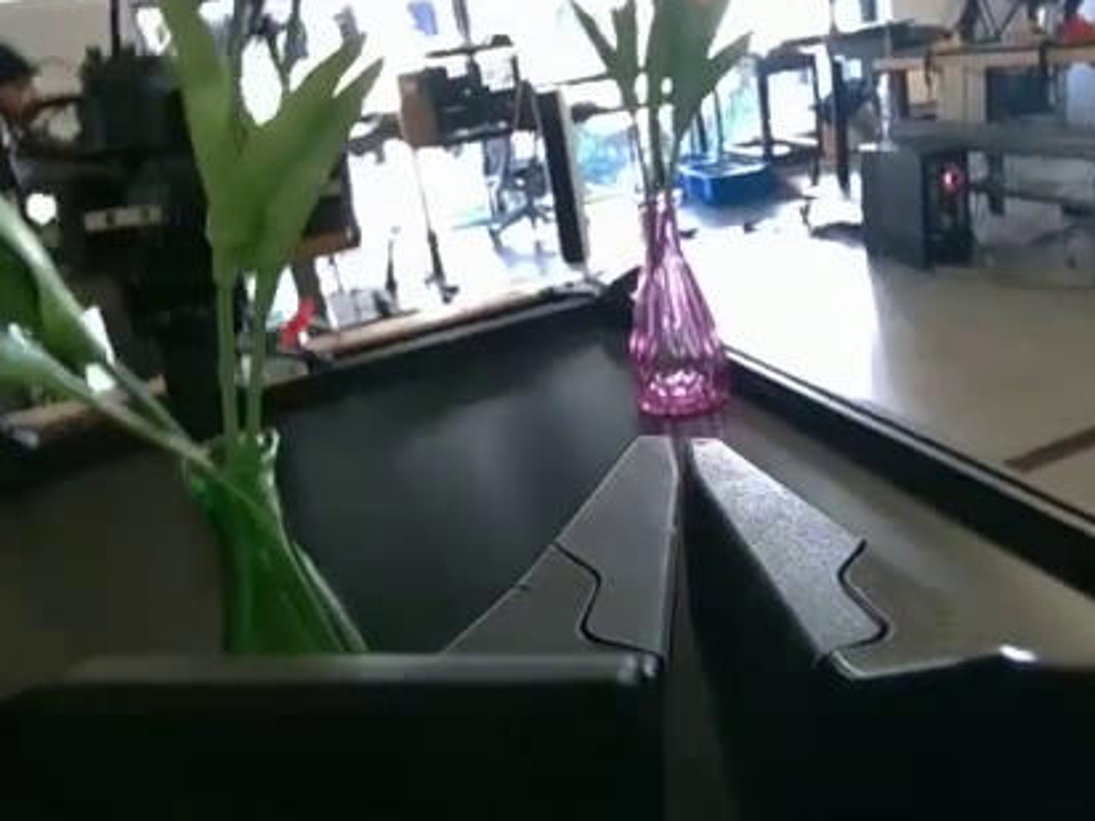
To pass between the green vase seen at [283, 612] and the pink vase seen at [679, 357] without going around either, which side of the green vase seen at [283, 612] should the fingers skim past, right or left?
1. left
2. right
2.
If the photo were read like a map with north at the top, which of the pink vase seen at [679, 357] or the green vase seen at [283, 612] would be further north?
1. the pink vase
2. the green vase
1.
Which is horizontally closer to the image's left edge, the pink vase seen at [679, 357] or the green vase seen at [283, 612]?
1. the pink vase
2. the green vase
2.
